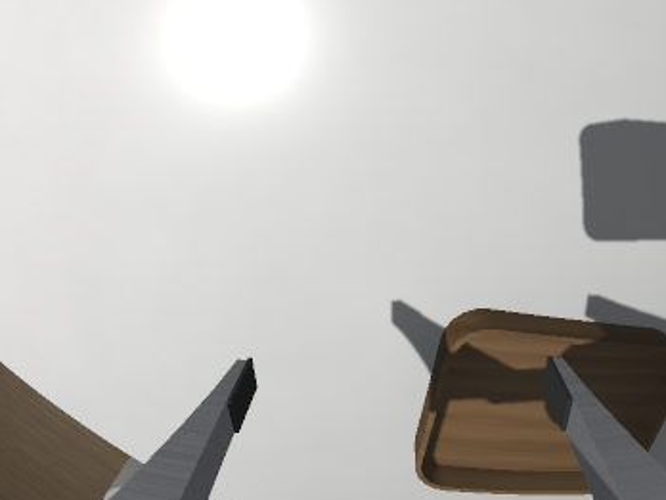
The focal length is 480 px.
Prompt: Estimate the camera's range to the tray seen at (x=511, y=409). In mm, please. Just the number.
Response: 227

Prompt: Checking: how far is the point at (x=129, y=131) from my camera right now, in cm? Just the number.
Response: 20.9

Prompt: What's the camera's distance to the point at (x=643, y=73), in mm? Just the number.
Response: 167

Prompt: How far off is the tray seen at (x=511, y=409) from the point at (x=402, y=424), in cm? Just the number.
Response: 5.8

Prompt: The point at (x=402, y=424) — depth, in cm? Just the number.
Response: 24.2

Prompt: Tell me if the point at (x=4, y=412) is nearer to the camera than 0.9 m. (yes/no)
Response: no

